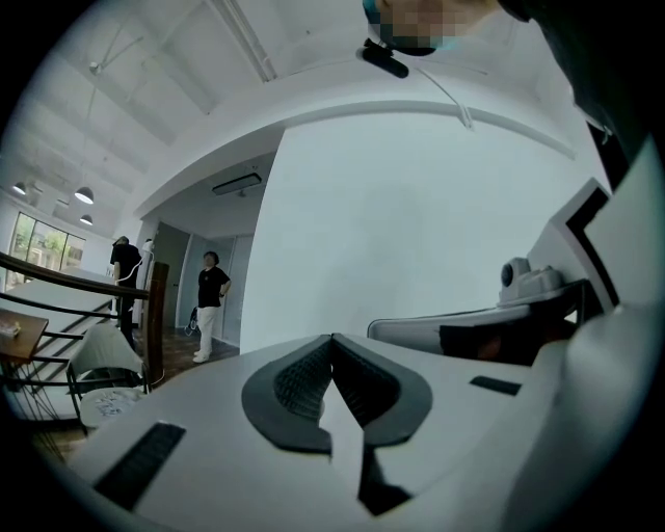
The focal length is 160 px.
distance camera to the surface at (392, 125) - 579mm.
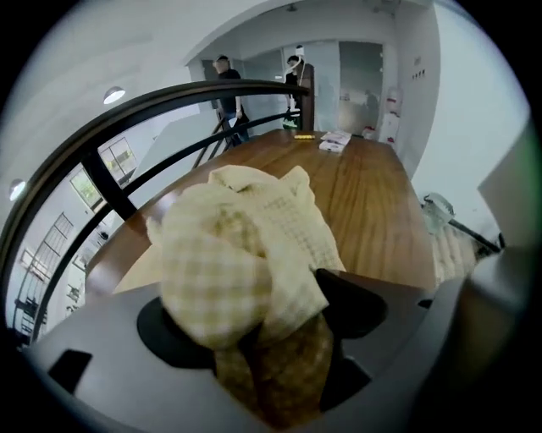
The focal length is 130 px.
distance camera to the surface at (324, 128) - 2599mm.
